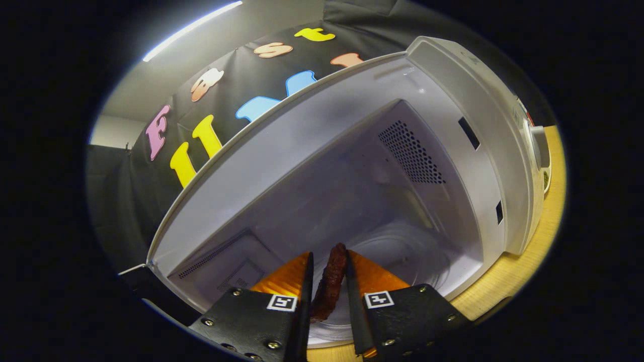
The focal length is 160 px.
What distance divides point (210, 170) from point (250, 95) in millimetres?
629

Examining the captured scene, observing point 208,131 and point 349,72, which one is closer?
point 349,72

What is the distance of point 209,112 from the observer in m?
0.50

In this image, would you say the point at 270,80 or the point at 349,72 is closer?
the point at 349,72

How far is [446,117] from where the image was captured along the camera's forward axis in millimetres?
65

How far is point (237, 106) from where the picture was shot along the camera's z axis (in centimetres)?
49.7

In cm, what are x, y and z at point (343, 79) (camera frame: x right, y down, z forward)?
(0.9, -6.4, 6.7)

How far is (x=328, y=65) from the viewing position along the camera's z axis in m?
0.51

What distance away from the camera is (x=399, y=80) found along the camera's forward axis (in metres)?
0.06

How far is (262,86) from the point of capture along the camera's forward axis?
1.648ft

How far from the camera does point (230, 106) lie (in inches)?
19.58

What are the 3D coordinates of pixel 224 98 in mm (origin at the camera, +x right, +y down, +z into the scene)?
(-438, -439, 502)

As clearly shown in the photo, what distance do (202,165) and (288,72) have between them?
0.54 m

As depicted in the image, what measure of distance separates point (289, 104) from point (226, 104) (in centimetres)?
67.1

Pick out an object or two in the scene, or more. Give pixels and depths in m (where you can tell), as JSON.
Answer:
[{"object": "round glass turntable", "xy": [402, 256]}, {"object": "white microwave", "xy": [453, 110], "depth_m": 0.063}, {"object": "perforated vent", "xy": [410, 153]}, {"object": "wooden table", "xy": [508, 281]}]

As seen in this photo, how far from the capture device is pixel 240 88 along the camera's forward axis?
50.5 cm

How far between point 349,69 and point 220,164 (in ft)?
0.30
